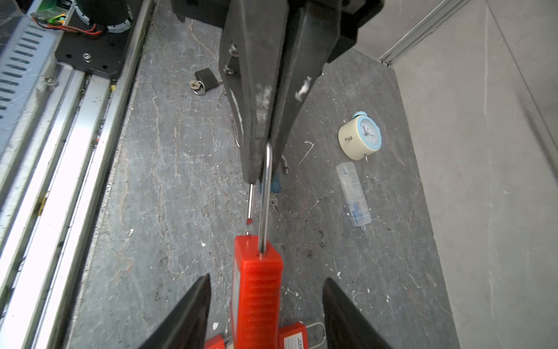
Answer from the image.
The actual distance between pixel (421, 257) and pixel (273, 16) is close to 587 mm.
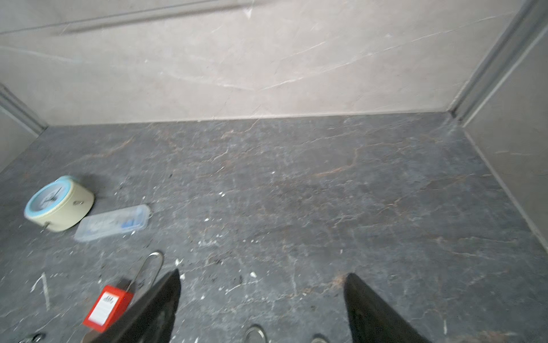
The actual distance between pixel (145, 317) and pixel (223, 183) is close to 328 mm.
